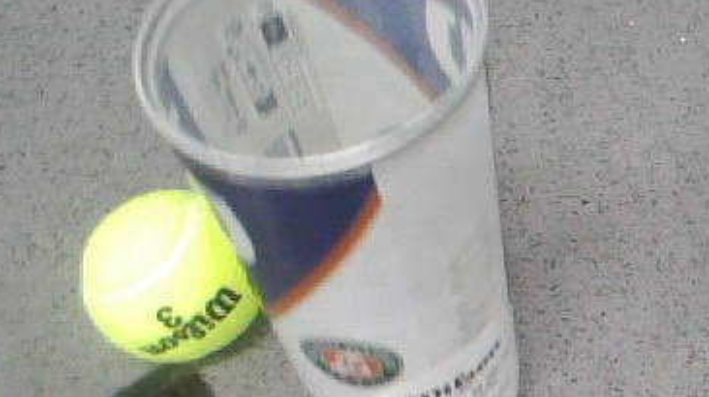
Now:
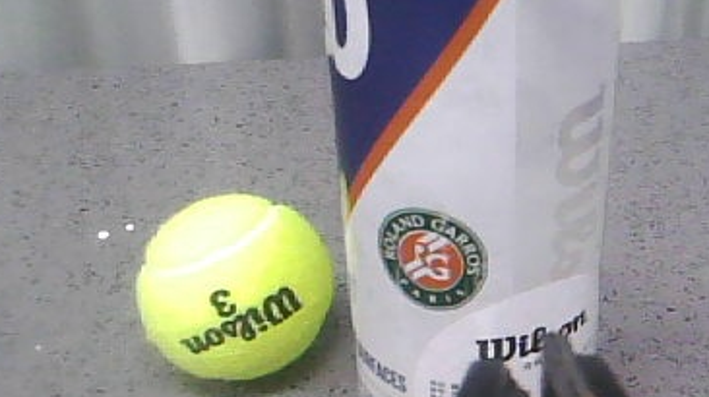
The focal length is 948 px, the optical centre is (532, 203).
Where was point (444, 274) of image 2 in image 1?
[365, 369]
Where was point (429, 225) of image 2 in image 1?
[344, 346]
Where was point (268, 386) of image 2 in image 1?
[227, 352]
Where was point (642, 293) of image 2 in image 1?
[557, 185]
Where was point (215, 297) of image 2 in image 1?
[160, 314]
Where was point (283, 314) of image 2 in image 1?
[226, 310]
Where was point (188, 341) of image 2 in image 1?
[146, 348]
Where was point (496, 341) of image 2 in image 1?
[423, 395]
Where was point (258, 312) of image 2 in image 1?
[203, 316]
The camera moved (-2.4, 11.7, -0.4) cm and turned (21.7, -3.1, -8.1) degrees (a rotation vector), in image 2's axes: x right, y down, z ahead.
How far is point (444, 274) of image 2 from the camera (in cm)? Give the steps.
Same point in image 1: (365, 369)
Lens distortion: small
Corrected for the turn = (365, 369) rotated by (-21.7, 3.1, 8.1) degrees = (344, 754)
Disparity in y = 754 - 274 = 480 px
Pixels from centre = 754 - 203 = 551 px
Depth = (focal length * move down - pixels from centre * move ahead) / disparity = (948 * 11.7 - 551 * (-0.4)) / 480 = (11091.6 - (-220.4)) / 480 = 11312 / 480 = 23.6 cm
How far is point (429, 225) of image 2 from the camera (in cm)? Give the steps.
Same point in image 1: (344, 346)
Lens distortion: small
Corrected for the turn = (344, 346) rotated by (-21.7, 3.1, 8.1) degrees = (327, 721)
Disparity in y = 721 - 225 = 496 px
Pixels from centre = 721 - 203 = 518 px
Depth = (focal length * move down - pixels from centre * move ahead) / disparity = (948 * 11.7 - 518 * (-0.4)) / 496 = (11091.6 - (-207.2)) / 496 = 11298.8 / 496 = 22.8 cm
